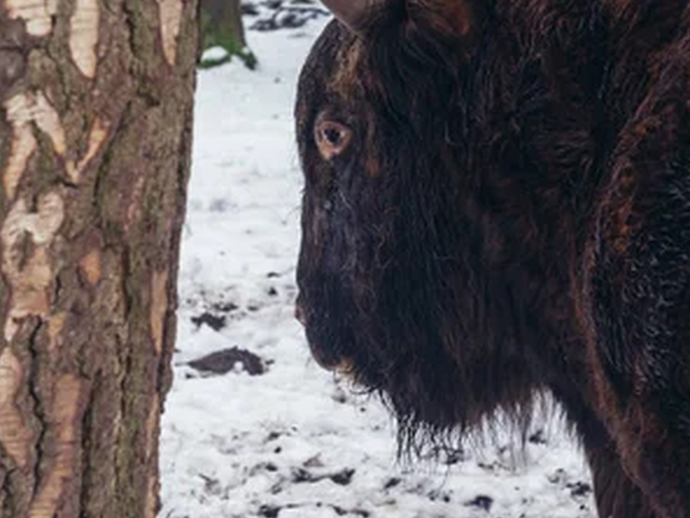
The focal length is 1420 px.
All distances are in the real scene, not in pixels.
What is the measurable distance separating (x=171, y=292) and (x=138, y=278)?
0.09 metres

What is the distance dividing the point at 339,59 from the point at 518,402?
0.91 m

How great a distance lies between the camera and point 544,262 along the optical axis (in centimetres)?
282

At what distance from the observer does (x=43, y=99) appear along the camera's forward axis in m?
1.66

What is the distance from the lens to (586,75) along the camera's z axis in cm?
266

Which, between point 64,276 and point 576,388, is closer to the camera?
point 64,276

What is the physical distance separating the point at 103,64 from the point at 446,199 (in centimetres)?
139

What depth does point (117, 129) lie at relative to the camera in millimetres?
1740

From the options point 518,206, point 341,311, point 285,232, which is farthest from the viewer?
point 285,232

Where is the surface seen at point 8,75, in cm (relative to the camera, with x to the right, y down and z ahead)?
(-38, -21, 164)

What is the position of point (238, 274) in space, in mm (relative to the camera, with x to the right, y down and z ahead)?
(-517, 75, 6950)

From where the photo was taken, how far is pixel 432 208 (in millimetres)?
3020

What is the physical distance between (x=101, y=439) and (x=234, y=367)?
3922mm

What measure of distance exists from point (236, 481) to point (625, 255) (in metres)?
2.54

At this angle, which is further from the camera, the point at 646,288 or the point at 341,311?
the point at 341,311

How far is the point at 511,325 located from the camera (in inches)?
120

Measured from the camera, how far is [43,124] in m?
1.67

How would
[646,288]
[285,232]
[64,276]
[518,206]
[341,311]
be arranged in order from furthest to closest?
1. [285,232]
2. [341,311]
3. [518,206]
4. [646,288]
5. [64,276]

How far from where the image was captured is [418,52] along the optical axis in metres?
2.93

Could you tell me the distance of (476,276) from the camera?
3037 millimetres

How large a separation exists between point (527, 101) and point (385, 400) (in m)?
1.06

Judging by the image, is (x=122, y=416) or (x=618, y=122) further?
(x=618, y=122)

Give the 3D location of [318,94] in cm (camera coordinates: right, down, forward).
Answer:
(-6, -38, 328)
